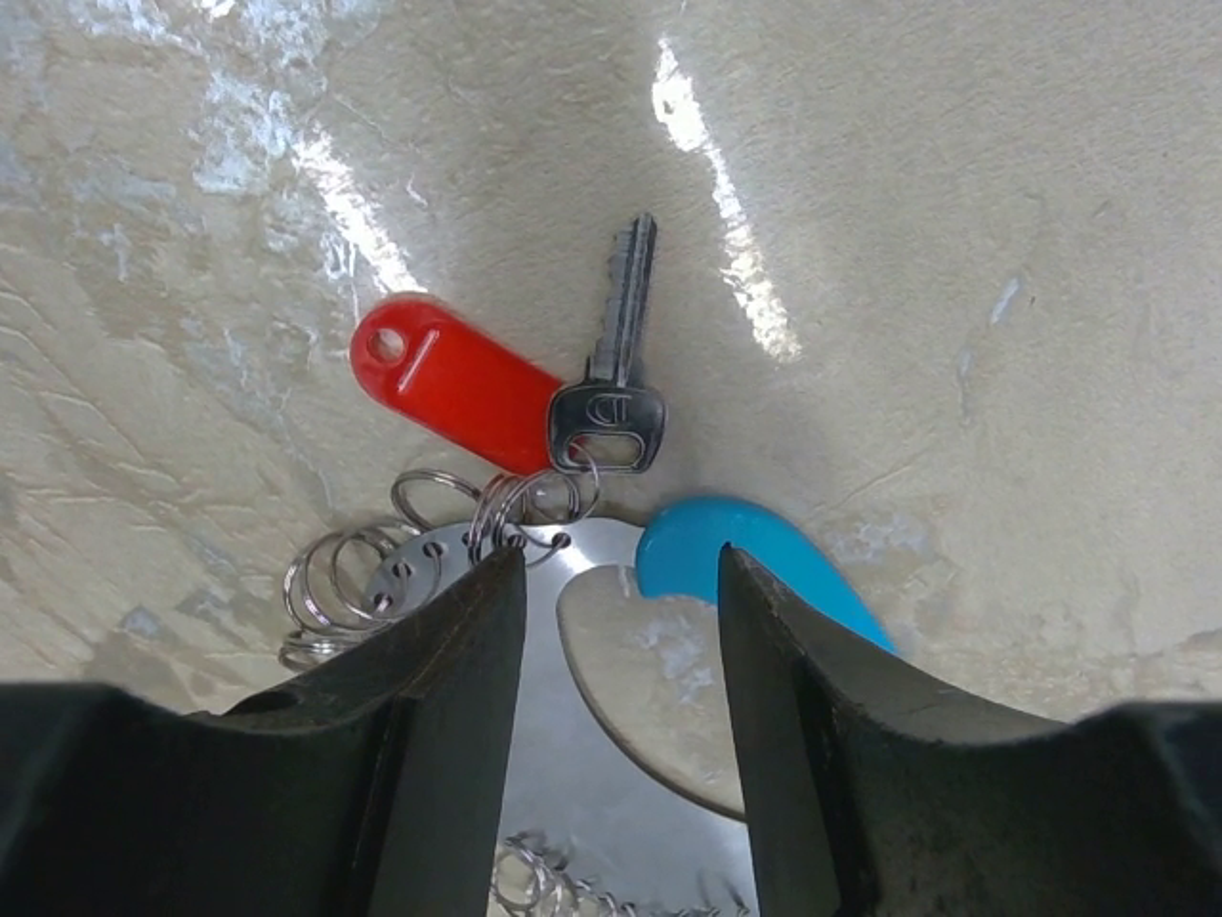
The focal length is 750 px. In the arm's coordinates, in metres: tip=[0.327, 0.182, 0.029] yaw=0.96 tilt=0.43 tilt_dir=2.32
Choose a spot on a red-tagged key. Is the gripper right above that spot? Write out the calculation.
Red-tagged key: at (426, 363)
Going straight down, the gripper lands at: (611, 513)
Error right in the image ≈ -0.035 m
Error up in the image ≈ 0.036 m
Image right, in the arm's axes = (cos(yaw), sin(yaw)) = (cos(0.96), sin(0.96)) = (0.574, 0.819)
Image up, in the arm's axes = (-sin(yaw), cos(yaw)) = (-0.819, 0.574)
Move = error right · image right + error up · image up = -0.035 · (0.574, 0.819) + 0.036 · (-0.819, 0.574) = (-0.050, -0.008) m
New position = tip + move = (0.327, 0.182) + (-0.050, -0.008) = (0.277, 0.174) m
Distance to move = √((-0.050)² + (-0.008)²) = 0.051 m
Lined up (within 0.02 m)? 0.051 ≥ 0.02, so no
